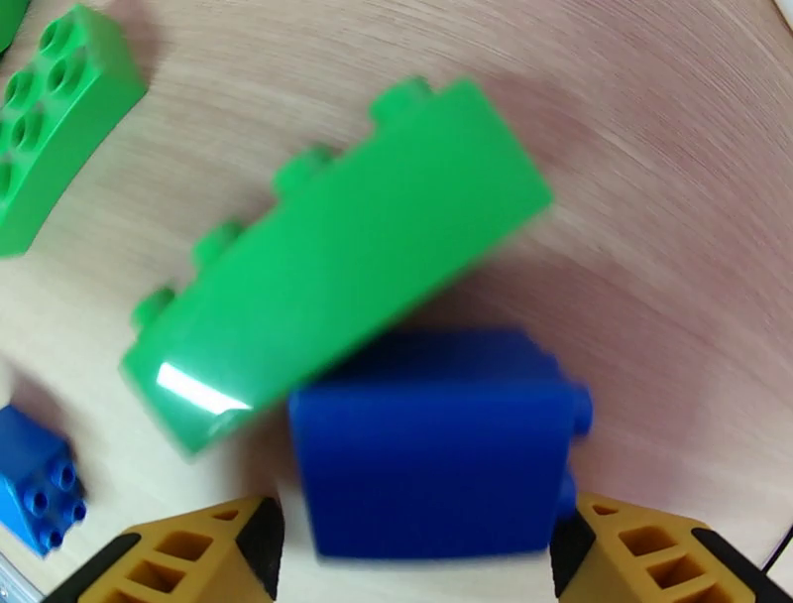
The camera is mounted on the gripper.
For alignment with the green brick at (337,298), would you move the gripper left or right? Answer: For the green brick at (337,298), it's left.
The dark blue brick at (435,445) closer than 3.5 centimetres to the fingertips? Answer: no
